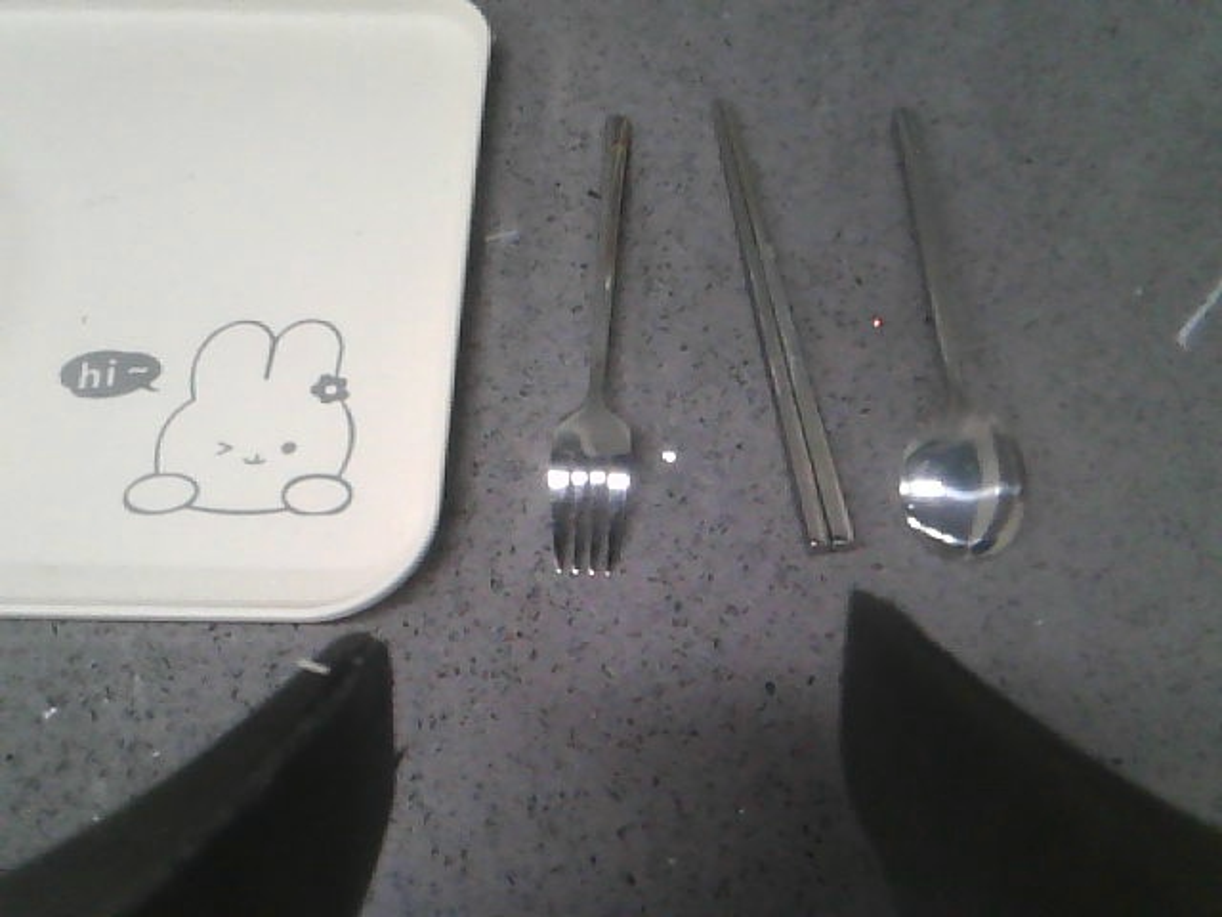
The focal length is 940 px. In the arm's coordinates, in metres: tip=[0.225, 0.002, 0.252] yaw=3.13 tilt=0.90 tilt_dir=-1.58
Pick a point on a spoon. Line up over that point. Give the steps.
Spoon: pixel (965, 476)
Where the gripper would land: (633, 853)
Offset right in the picture ≈ 0.104 m
Offset up in the picture ≈ 0.104 m
Picture right, in the arm's axes = (cos(yaw), sin(yaw)) = (cos(3.13), sin(3.13)) = (-1.000, 0.012)
Picture up, in the arm's axes = (-sin(yaw), cos(yaw)) = (-0.012, -1.000)
Move = offset right · picture right + offset up · picture up = 0.104 · (-1.000, 0.012) + 0.104 · (-0.012, -1.000) = (-0.105, -0.103) m
New position = tip + move = (0.225, 0.002) + (-0.105, -0.103) = (0.120, -0.101) m
Distance to move = √((-0.105)² + (-0.103)²) = 0.147 m
Lined up before moving (within 0.02 m)? 0.147 ≥ 0.02, so no
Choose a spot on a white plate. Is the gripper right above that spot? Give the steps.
White plate: pixel (239, 180)
Where the gripper would land: (633, 853)
Offset right in the picture ≈ -0.138 m
Offset up in the picture ≈ 0.226 m
Picture right, in the arm's axes = (cos(yaw), sin(yaw)) = (cos(3.13), sin(3.13)) = (-1.000, 0.012)
Picture up, in the arm's axes = (-sin(yaw), cos(yaw)) = (-0.012, -1.000)
Move = offset right · picture right + offset up · picture up = -0.138 · (-1.000, 0.012) + 0.226 · (-0.012, -1.000) = (0.135, -0.228) m
New position = tip + move = (0.225, 0.002) + (0.135, -0.228) = (0.360, -0.226) m
Distance to move = √(0.135² + (-0.228)²) = 0.265 m
Lined up (within 0.02 m)? 0.265 ≥ 0.02, so no
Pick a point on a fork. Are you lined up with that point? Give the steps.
Fork: pixel (592, 440)
Where the gripper would land: (633, 853)
Offset right in the picture ≈ -0.009 m
Offset up in the picture ≈ 0.117 m
Picture right, in the arm's axes = (cos(yaw), sin(yaw)) = (cos(3.13), sin(3.13)) = (-1.000, 0.012)
Picture up, in the arm's axes = (-sin(yaw), cos(yaw)) = (-0.012, -1.000)
Move = offset right · picture right + offset up · picture up = -0.009 · (-1.000, 0.012) + 0.117 · (-0.012, -1.000) = (0.008, -0.117) m
New position = tip + move = (0.225, 0.002) + (0.008, -0.117) = (0.233, -0.115) m
Distance to move = √(0.008² + (-0.117)²) = 0.117 m
Lined up (within 0.02 m)? 0.117 ≥ 0.02, so no
